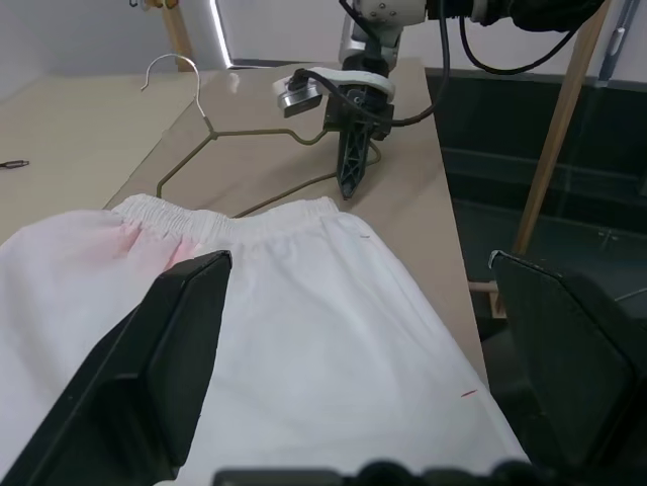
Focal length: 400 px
Find the depth of pixel (x=435, y=379). I need it in cm.
Answer:
26.6 cm
depth of pixel (x=252, y=267)
I need it in cm.
Answer:
36.2 cm
how far away is pixel (x=279, y=296) from the camera in this shot
I need it in cm.
Answer:
33.4 cm
